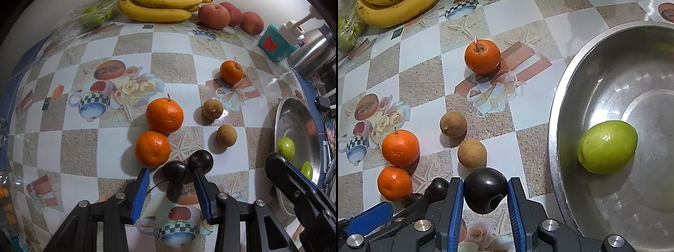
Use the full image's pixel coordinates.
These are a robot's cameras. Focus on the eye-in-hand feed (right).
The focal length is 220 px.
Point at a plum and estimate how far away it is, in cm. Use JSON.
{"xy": [483, 193], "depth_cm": 11.3}
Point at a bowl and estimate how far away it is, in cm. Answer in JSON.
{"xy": [645, 26], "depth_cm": 14.9}
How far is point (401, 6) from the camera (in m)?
0.292
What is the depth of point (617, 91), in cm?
17.3
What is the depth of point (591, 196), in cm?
15.2
